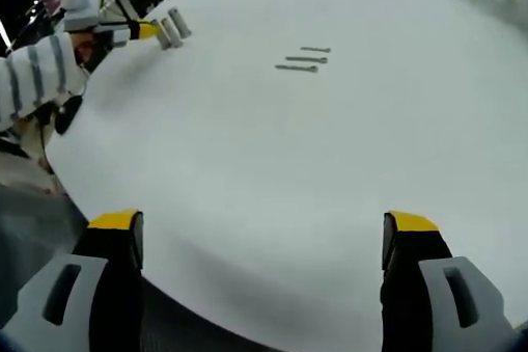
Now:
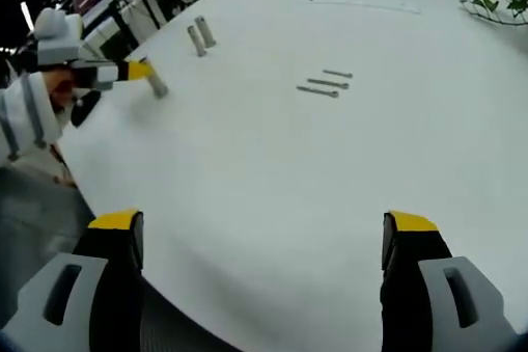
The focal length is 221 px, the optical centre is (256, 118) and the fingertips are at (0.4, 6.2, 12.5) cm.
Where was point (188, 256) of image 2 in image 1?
[189, 250]
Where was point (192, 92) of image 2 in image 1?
[171, 83]
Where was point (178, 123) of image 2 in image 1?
[161, 114]
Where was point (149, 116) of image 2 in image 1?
[132, 111]
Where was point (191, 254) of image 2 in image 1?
[192, 248]
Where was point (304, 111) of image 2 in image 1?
[284, 90]
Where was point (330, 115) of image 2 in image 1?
[310, 92]
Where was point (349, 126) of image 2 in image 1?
[331, 99]
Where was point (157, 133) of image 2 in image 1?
[141, 127]
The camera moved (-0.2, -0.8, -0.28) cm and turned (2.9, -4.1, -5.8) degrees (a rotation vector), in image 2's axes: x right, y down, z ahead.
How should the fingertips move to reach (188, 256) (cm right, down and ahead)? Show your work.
In image 1: (189, 250)
Lens distortion: too large to triangulate
Depth by eye: about 16.5 cm
Right of the camera: about -6.2 cm
Down from the camera: about 12.6 cm
Offset = (right, down, depth) - fingertips = (-6.2, 12.6, 16.5) - (0.4, 6.2, 12.5) = (-6.6, 6.4, 4.0) cm
If I closed now, would that point be between the fingertips? no
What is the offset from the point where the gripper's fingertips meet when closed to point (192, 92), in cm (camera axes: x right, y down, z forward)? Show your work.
In image 1: (171, 83)
Lens distortion: small
With the camera's turn undone = (171, 83) rotated by (-2.9, 4.1, 5.8) degrees = (192, 88)
Shift in y = 88 - 92 = -4 px, too small to triangulate
Depth by eye: about 32.9 cm
Right of the camera: about -9.8 cm
Down from the camera: about -3.9 cm
Offset = (right, down, depth) - fingertips = (-9.8, -3.9, 32.9) - (0.4, 6.2, 12.5) = (-10.2, -10.1, 20.4) cm
If I closed now, would that point be between the fingertips? no
